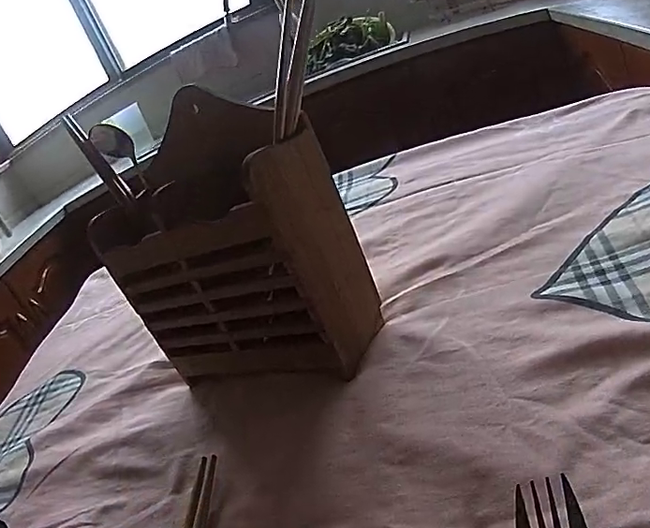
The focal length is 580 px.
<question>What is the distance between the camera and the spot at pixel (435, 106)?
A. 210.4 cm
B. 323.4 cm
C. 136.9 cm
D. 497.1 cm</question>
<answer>C.</answer>
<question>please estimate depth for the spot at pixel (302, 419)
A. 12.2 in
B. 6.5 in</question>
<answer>A.</answer>
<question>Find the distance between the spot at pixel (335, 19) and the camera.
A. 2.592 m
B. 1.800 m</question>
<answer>B.</answer>
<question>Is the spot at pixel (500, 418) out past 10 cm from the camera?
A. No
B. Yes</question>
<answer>B.</answer>
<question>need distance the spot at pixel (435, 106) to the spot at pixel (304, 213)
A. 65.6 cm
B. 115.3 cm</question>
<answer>B.</answer>
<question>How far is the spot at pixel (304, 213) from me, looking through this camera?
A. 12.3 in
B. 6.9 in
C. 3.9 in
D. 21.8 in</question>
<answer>A.</answer>
